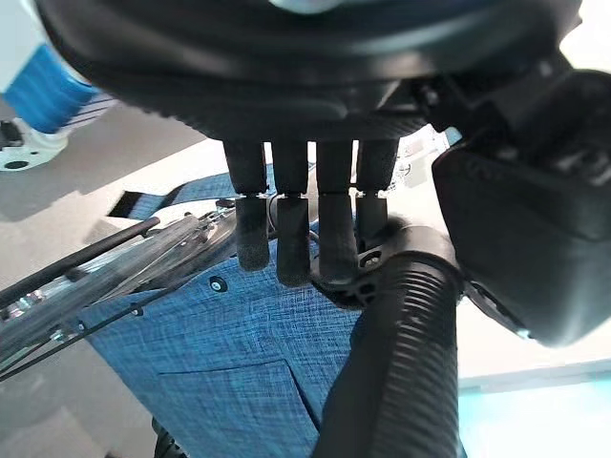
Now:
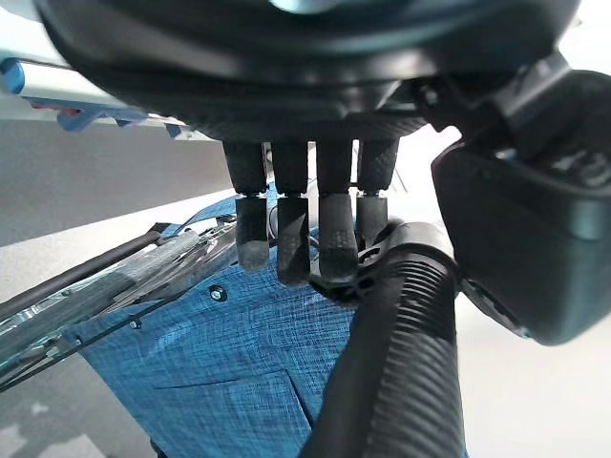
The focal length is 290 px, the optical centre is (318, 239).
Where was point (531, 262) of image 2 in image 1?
on the gripper
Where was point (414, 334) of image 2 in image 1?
on the gripper
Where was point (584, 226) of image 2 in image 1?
on the gripper
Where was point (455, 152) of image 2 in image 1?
on the gripper
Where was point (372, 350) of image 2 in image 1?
on the gripper
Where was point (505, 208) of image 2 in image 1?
on the gripper
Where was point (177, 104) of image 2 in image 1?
on the gripper
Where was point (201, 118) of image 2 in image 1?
on the gripper
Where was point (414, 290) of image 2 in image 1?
on the gripper
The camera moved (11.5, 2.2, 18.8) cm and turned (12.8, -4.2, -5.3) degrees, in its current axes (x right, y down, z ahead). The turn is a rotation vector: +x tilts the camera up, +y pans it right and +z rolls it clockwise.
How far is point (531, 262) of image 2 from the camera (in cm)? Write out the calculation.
In image 1: it moves with the camera, so can't triangulate
Depth ≈ 6.5 cm
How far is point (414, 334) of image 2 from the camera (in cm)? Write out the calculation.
In image 1: it moves with the camera, so can't triangulate
Depth ≈ 6.6 cm
